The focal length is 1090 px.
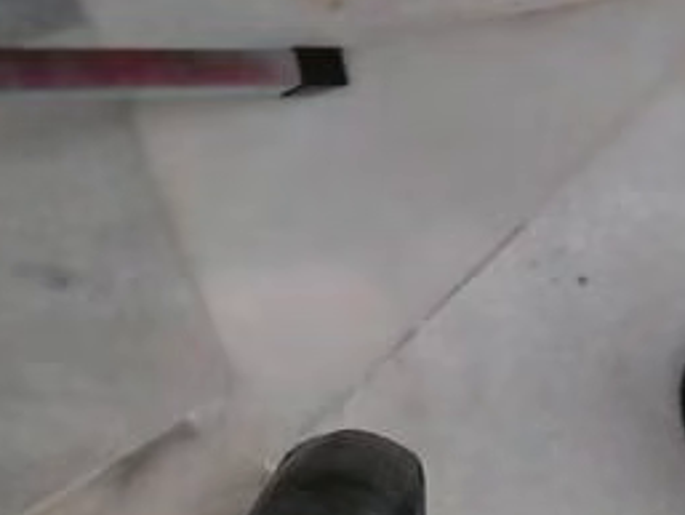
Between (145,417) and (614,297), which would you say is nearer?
(614,297)

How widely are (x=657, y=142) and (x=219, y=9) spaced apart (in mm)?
259

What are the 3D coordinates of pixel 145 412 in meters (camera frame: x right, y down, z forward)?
(-0.117, 0.095, 0.683)

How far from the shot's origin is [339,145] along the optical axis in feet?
2.111

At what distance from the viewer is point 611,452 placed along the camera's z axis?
0.604m

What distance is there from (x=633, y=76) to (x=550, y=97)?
0.155 feet

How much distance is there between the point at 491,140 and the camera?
0.620 m

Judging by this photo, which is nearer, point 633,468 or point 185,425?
point 633,468

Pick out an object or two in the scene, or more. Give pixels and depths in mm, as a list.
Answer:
- marble floor [481, 190]: 622 mm

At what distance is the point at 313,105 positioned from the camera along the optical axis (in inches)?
25.49

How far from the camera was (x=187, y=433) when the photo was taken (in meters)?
0.675

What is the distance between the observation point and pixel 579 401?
1.999ft

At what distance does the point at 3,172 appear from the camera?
2.304 ft

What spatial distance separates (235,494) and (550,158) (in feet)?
0.905

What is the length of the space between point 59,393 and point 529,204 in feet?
1.016

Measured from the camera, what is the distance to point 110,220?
684 millimetres

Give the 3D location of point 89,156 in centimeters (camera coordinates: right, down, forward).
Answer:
(-14.4, -5.7, 68.6)
